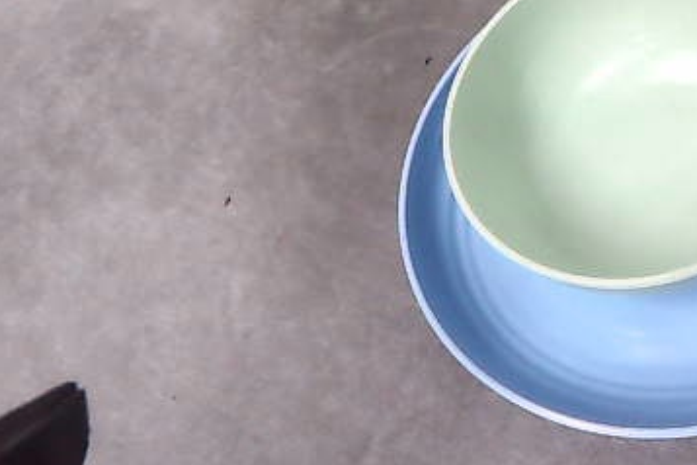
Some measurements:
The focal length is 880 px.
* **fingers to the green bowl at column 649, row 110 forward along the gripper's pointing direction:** 24.4 centimeters
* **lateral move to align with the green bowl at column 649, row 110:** 9.7 centimeters right
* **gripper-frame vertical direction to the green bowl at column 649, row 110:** down
